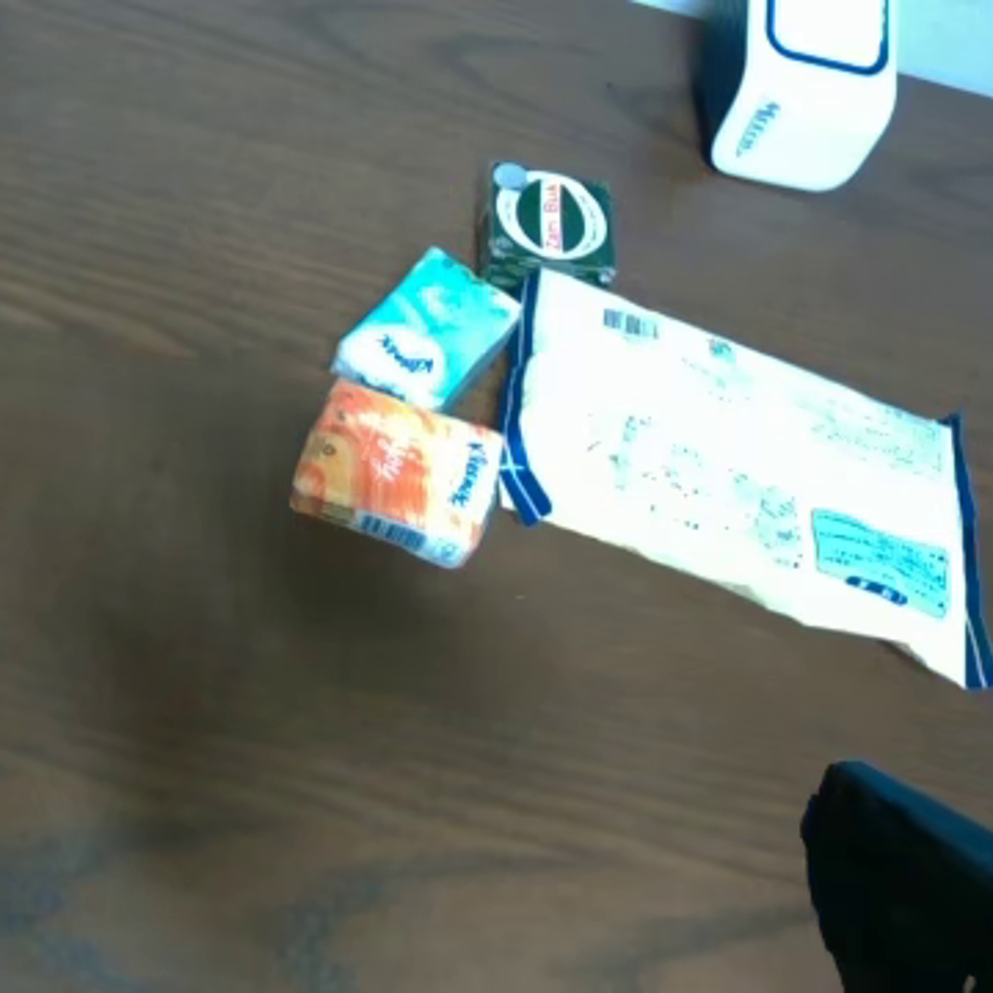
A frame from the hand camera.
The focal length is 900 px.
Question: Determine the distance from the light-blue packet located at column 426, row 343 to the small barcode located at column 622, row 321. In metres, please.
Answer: Straight line: 0.086 metres.

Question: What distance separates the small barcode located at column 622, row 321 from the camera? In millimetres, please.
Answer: I'd estimate 383 millimetres.

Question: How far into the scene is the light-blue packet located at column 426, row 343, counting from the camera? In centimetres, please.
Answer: Maybe 37.0 centimetres.

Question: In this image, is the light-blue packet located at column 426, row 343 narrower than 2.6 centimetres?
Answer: nope

